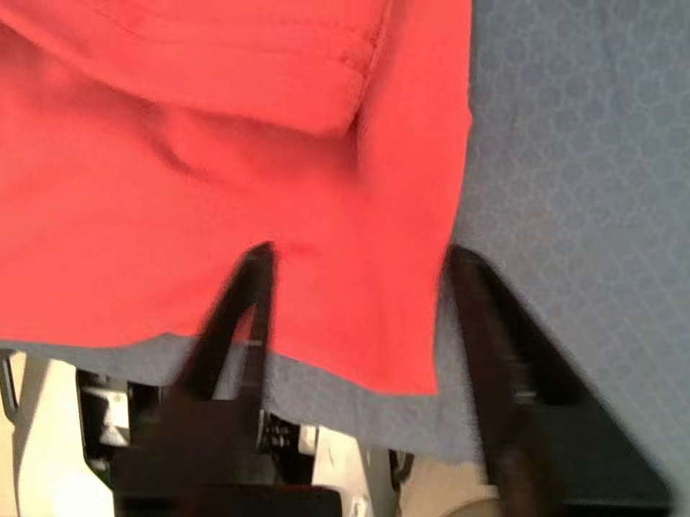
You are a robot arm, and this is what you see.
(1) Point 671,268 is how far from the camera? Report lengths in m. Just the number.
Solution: 0.143
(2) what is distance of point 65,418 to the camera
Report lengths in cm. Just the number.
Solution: 62.4
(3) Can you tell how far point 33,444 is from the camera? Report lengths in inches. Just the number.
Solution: 25.1
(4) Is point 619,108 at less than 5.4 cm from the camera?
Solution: No.
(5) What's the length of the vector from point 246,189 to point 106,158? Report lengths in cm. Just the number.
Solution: 3.9
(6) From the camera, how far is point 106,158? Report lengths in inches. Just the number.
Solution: 4.7
